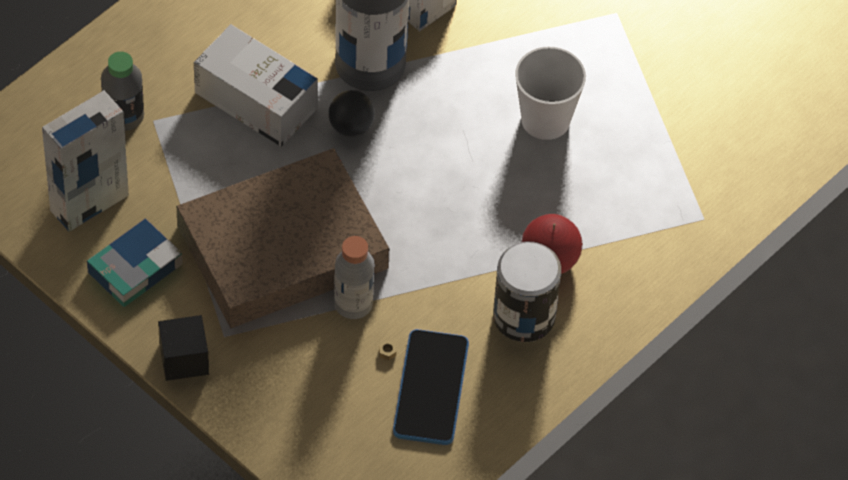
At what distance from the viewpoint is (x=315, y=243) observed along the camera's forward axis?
4066mm

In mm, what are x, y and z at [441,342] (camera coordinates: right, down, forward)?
(21, 120, 4040)

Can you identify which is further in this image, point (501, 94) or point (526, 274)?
point (501, 94)

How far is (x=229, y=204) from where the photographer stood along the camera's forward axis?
409.3 cm

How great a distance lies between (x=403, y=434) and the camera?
3.970 metres

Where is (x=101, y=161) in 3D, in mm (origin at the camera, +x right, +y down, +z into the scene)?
(-379, -92, 4052)

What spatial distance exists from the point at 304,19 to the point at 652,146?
18.38 inches

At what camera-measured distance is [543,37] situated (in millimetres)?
4302

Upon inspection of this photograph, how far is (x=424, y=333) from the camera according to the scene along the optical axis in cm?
404.6

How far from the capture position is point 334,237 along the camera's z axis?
4072mm

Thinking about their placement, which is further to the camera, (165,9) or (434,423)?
(165,9)

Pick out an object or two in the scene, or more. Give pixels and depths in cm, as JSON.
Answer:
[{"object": "cup", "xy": [549, 90], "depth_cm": 423.1}]

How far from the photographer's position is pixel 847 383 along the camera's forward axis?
13.973 feet

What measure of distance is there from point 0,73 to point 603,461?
71.15 inches

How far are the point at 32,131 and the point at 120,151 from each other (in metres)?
0.181

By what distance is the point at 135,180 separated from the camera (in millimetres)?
4162

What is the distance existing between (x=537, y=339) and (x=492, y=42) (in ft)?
1.446
